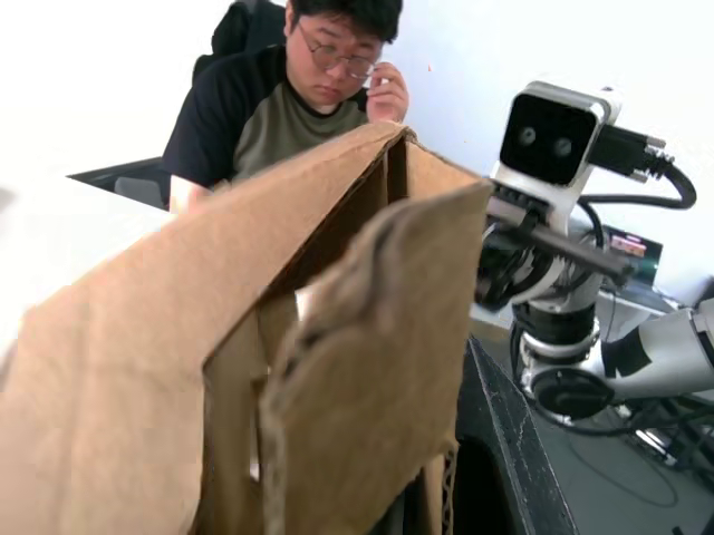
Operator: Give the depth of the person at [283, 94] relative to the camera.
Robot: Approximately 88.1 centimeters.
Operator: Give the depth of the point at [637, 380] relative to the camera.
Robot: Approximately 35.1 centimeters.
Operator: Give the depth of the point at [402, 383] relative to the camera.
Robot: Approximately 5.4 centimeters.
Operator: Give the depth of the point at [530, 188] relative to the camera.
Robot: Approximately 22.2 centimeters.
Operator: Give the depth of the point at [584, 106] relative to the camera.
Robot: Approximately 19.2 centimeters.
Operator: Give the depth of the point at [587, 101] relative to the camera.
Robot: Approximately 19.4 centimeters.
